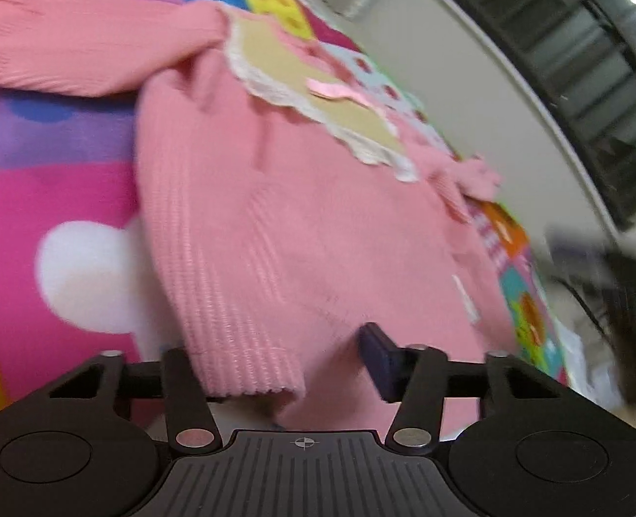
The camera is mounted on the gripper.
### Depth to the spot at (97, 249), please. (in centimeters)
13.2cm.

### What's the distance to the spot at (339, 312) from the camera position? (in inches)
5.9in.

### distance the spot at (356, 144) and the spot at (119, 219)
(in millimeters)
146mm.

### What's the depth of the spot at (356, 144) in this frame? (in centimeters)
22.3cm.

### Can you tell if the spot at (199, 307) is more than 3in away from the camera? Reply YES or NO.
YES.

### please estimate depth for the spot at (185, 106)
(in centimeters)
15.5cm.

